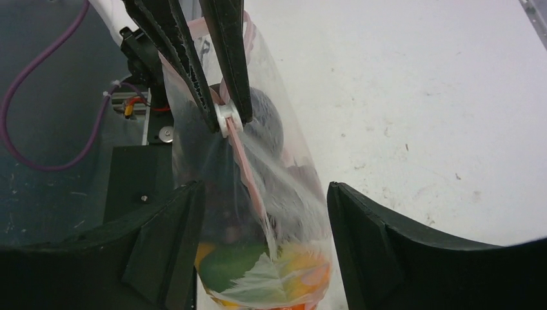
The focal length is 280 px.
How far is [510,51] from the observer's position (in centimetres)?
57.0

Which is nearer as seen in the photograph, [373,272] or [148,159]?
[373,272]

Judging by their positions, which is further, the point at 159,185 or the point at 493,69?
the point at 493,69

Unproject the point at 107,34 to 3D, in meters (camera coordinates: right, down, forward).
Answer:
(-0.318, -0.232, 0.537)

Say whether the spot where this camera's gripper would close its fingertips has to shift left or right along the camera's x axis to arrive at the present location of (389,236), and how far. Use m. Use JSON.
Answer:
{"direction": "right", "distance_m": 0.036}

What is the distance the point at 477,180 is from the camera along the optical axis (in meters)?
0.456

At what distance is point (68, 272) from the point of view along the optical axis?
0.049 m

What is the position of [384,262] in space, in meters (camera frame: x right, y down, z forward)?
(0.031, 0.030, 0.077)

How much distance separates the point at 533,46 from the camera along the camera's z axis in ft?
1.901

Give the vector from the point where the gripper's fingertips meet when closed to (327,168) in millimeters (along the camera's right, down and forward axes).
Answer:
(93, 5, 302)

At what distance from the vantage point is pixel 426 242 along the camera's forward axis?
6.8 centimetres

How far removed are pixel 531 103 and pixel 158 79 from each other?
66.1 cm

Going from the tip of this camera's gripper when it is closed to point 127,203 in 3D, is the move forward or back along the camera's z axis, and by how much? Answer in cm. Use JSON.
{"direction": "forward", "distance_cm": 26.1}

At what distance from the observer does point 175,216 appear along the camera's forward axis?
0.333ft

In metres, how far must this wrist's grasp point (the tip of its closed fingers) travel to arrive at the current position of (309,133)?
0.337

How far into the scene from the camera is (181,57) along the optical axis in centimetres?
10.5

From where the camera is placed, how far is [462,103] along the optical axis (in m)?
0.514

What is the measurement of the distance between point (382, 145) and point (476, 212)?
17.5 centimetres

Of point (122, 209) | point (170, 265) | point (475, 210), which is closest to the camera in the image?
point (170, 265)

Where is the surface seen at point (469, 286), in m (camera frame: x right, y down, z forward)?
(0.035, 0.023, 0.049)

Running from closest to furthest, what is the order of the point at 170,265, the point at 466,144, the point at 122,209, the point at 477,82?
the point at 170,265 < the point at 122,209 < the point at 466,144 < the point at 477,82

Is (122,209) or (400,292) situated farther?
(122,209)

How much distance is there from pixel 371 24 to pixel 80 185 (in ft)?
2.011

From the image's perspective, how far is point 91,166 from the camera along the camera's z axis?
1.424 ft

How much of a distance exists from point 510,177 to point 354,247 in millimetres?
514

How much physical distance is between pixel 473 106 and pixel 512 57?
0.168m

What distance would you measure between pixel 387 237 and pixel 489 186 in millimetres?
498
